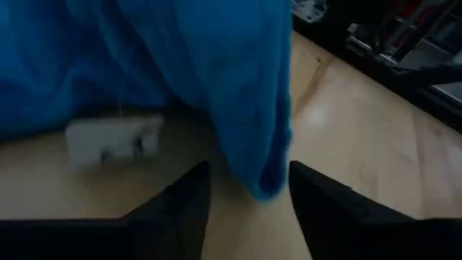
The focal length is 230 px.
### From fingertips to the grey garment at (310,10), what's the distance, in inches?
13.6 inches

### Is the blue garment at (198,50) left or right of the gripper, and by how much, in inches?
0.9 inches left

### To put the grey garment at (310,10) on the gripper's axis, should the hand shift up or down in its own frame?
up

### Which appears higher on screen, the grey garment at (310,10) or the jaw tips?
the grey garment at (310,10)

